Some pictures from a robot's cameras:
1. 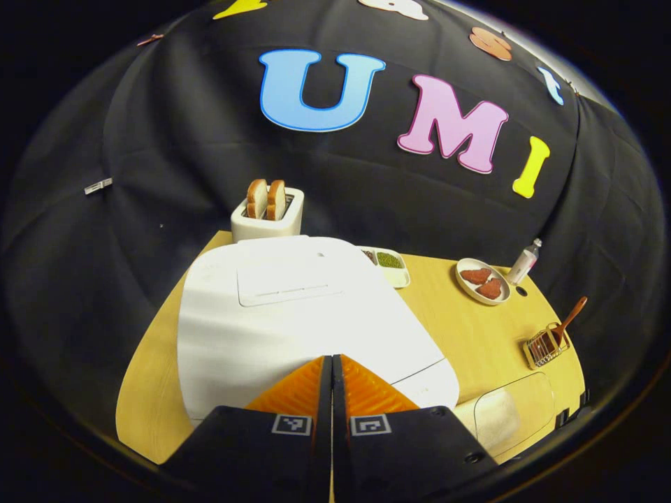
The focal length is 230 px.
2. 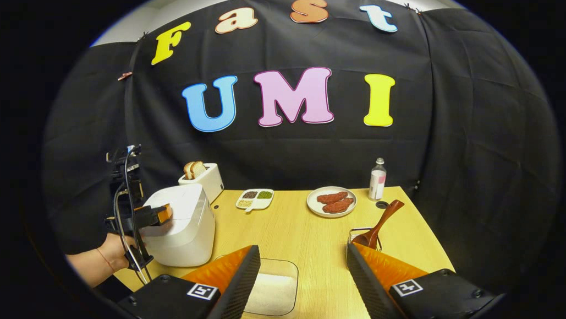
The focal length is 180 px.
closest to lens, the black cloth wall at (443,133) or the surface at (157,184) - The black cloth wall at (443,133).
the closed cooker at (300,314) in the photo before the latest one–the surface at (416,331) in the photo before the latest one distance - 11.2 centimetres.
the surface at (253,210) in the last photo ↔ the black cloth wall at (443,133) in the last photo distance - 106.7 centimetres.
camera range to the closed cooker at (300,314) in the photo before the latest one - 19.4 centimetres.
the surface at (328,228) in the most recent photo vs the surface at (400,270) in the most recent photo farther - The surface at (328,228) in the most recent photo.
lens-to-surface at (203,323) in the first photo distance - 16.4 centimetres.
